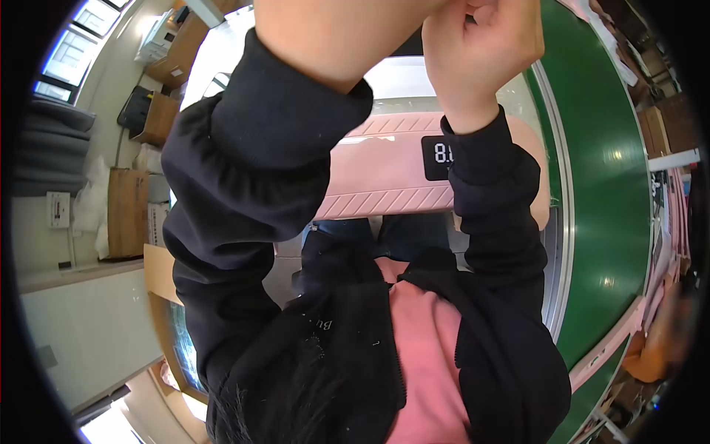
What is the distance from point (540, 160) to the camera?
0.871ft

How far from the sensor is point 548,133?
1.010ft

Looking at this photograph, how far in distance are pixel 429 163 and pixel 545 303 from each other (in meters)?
0.41

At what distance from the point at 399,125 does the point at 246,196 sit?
24.0 centimetres

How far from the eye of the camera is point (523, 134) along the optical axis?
0.26 m

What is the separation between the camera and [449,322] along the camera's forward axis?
22.6 centimetres

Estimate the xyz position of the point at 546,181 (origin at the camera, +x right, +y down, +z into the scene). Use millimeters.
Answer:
(298, -62, 272)

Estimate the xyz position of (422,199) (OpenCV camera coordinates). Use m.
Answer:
(0.078, -0.025, 0.281)

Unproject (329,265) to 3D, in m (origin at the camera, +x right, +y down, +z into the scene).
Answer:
(-0.060, 0.088, 0.432)

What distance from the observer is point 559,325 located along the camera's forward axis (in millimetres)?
313

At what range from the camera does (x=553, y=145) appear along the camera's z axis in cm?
31.0

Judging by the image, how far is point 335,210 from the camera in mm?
290

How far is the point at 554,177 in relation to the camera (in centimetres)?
31.2

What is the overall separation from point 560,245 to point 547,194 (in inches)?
5.64

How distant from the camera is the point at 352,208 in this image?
28.9 cm
